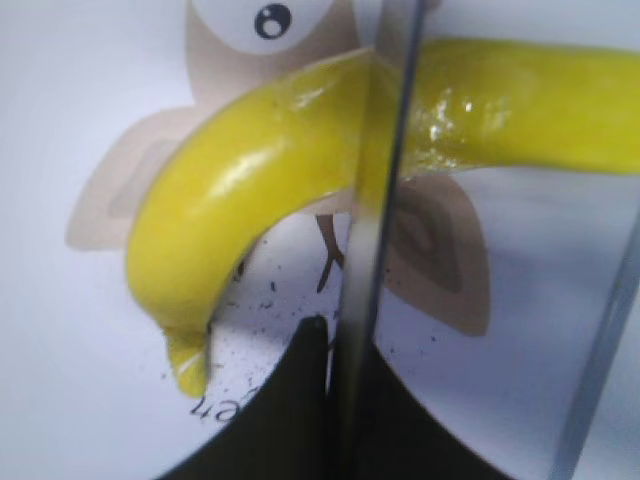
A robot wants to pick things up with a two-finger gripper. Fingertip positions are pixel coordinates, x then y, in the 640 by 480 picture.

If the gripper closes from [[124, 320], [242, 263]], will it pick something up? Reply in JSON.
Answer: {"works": false, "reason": "finger_hits_object"}

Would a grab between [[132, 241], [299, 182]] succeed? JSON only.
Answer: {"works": false, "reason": "finger_hits_object"}

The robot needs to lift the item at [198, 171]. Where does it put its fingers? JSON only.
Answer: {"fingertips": [[134, 162], [291, 260]]}

